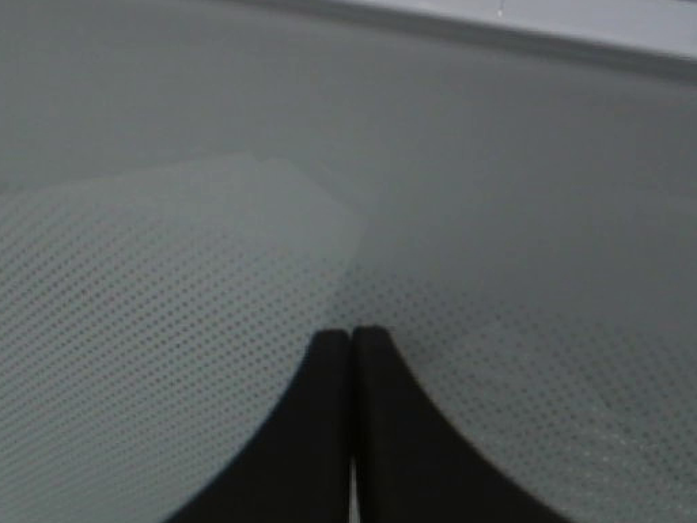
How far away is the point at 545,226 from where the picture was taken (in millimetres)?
120

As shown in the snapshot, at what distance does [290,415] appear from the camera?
3.48 inches

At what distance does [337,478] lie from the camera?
7.5 cm

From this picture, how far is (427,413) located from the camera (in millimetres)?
88

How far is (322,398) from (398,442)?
1.5 centimetres

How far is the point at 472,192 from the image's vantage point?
0.121m

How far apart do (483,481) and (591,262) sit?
6.0 cm

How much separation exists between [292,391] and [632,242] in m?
0.065

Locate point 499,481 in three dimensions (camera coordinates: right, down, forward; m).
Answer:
(0.016, 0.023, 0.072)

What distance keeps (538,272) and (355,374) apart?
4.1 cm

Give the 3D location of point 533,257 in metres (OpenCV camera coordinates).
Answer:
(0.033, -0.001, 0.121)

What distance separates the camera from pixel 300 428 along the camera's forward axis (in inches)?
3.34

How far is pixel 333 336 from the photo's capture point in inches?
4.58

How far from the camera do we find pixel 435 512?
2.58 inches

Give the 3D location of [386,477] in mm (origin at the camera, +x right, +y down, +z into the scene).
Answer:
(4, 23, 74)

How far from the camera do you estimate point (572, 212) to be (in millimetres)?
118
